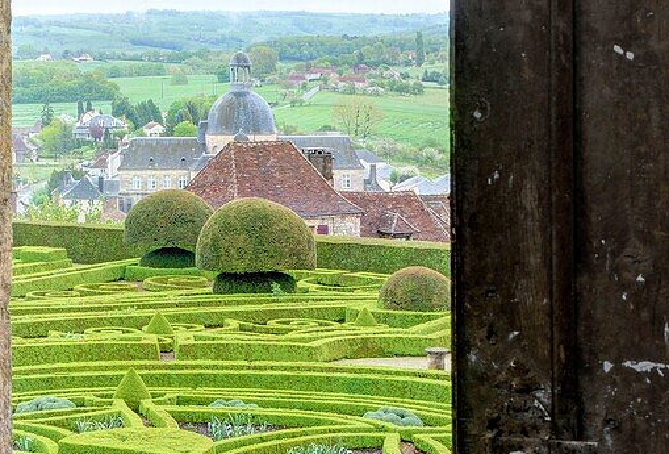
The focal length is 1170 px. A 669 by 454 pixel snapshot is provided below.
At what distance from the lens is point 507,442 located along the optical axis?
1.77 metres

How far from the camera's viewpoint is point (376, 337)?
2.64 metres

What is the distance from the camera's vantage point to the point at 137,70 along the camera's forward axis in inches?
105

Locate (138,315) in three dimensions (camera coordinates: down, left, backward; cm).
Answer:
(22, 48, -288)

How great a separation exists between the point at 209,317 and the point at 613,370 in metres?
1.26

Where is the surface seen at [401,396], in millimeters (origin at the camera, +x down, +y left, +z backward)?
(385, -149, -2708)

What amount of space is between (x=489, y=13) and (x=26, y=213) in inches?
64.4

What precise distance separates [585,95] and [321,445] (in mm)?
1273

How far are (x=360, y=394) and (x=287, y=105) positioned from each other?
71 centimetres

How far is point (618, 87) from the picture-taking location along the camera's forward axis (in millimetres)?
1732

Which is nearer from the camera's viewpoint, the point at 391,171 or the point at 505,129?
the point at 505,129

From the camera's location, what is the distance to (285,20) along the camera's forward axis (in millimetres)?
2510

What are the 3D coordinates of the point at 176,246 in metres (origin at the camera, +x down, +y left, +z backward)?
(0.05, 0.37, -2.71)

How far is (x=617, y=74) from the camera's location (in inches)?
68.2

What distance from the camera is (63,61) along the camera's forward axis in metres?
2.87

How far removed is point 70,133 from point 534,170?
1.42 metres

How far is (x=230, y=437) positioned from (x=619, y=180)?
4.57ft

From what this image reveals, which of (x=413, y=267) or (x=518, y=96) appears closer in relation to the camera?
(x=518, y=96)

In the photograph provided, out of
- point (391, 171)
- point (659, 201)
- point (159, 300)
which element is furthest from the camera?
point (159, 300)

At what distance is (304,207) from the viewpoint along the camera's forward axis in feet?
8.42

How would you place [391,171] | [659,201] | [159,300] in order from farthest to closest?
[159,300]
[391,171]
[659,201]

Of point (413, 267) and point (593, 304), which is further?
point (413, 267)

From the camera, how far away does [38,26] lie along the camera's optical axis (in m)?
2.91
